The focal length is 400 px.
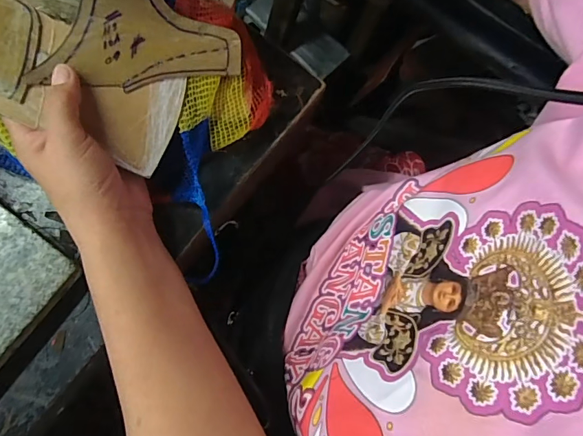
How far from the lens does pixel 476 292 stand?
242 millimetres

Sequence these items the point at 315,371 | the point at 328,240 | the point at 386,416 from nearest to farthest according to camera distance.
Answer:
the point at 386,416, the point at 315,371, the point at 328,240

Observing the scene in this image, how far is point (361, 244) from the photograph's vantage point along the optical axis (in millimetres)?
360

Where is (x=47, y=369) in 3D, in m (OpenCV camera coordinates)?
(-0.166, 0.103, 0.258)

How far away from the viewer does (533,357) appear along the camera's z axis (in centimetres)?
20.3

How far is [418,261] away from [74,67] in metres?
0.265

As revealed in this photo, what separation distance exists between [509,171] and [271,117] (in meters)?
0.164

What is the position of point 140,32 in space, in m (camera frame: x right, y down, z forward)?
(-0.104, -0.127, 0.259)

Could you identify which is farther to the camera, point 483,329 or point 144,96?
point 144,96

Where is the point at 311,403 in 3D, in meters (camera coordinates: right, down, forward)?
(0.010, 0.120, 0.275)

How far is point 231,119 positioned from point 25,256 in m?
0.174

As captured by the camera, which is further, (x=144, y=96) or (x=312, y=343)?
(x=312, y=343)

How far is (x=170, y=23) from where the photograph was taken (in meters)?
0.265

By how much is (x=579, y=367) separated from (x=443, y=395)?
0.062 meters

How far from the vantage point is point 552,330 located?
0.200 metres

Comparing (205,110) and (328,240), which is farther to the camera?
(328,240)

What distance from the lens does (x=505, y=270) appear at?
9.17 inches

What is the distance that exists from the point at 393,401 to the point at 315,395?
56 millimetres

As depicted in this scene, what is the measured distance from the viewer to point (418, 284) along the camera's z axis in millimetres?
284

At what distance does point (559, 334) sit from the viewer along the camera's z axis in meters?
0.196

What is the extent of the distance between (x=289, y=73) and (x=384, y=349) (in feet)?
0.730

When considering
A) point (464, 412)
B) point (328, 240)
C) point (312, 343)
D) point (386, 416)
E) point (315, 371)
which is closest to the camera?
point (464, 412)

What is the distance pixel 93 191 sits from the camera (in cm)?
22.9
